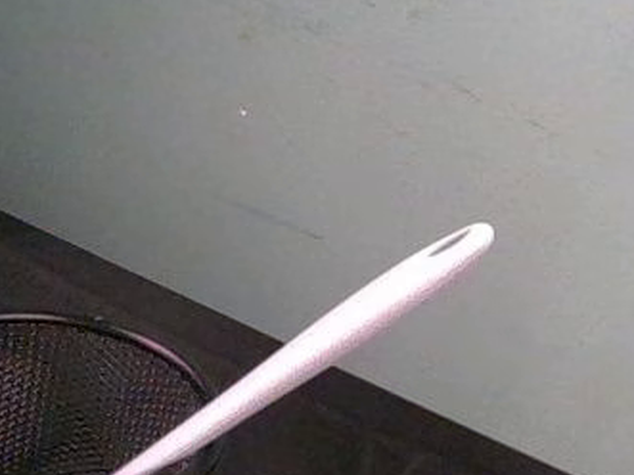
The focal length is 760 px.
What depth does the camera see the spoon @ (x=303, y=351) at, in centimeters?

18.3cm.

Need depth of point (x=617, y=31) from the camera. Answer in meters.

0.618m.

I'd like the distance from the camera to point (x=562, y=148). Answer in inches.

25.8in.

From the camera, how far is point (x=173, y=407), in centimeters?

22.8cm.

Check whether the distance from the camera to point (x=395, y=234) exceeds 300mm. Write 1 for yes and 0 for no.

1

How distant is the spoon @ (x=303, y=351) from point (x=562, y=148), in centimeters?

53.0cm.

